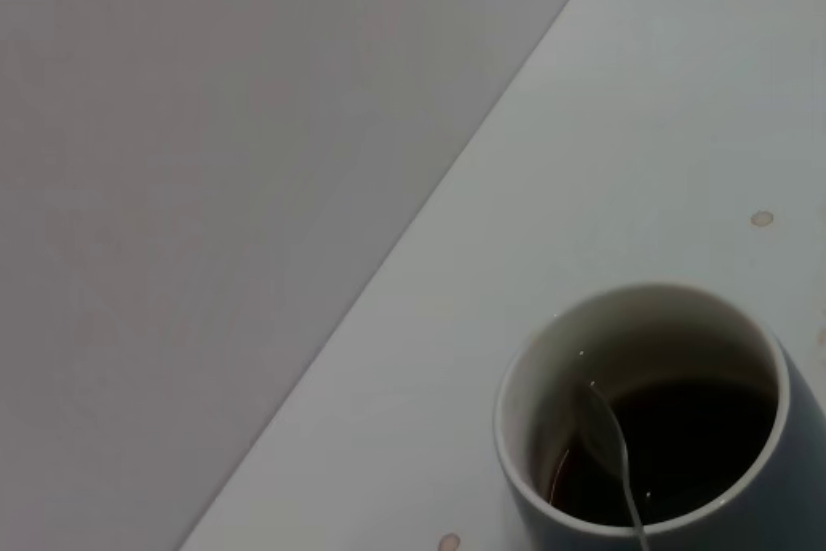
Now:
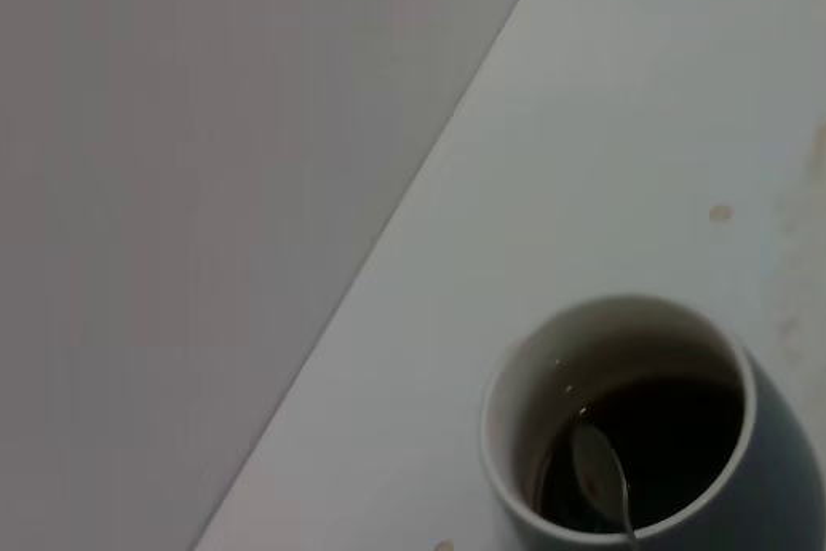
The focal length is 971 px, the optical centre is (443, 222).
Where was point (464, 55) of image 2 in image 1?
[506, 50]
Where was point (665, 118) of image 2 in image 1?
[709, 122]
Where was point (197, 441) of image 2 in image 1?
[207, 416]
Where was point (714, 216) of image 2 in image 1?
[755, 222]
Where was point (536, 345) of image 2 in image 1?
[560, 331]
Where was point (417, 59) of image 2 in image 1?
[459, 50]
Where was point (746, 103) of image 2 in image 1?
[795, 110]
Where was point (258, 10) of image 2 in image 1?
out of view
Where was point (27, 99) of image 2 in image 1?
[61, 48]
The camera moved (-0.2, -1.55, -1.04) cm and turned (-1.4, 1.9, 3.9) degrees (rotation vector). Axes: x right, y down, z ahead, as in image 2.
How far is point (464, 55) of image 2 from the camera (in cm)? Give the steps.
Match in image 1: (506, 50)
Lens distortion: small
With the camera's turn undone = (506, 50) rotated by (1.4, -1.9, -3.9) degrees = (461, 23)
Disparity in y = 23 - 55 = -32 px
Pixels from centre = 23 - 222 = -199 px
Depth = (focal length * move down - pixels from centre * move ahead) / disparity = (971 * (-1.55) - (-199) * (-1.04)) / (-32) = (-1505.05 - 206.96) / (-32) = -1712.01 / (-32) = 53.5 cm
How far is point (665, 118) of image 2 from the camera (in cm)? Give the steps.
Match in image 1: (709, 122)
Lens distortion: small
With the camera's turn undone = (709, 122) rotated by (1.4, -1.9, -3.9) degrees = (667, 82)
Disparity in y = 82 - 118 = -36 px
Pixels from centre = 82 - 222 = -140 px
Depth = (focal length * move down - pixels from centre * move ahead) / disparity = (971 * (-1.55) - (-140) * (-1.04)) / (-36) = (-1505.05 - 145.6) / (-36) = -1650.65 / (-36) = 45.9 cm
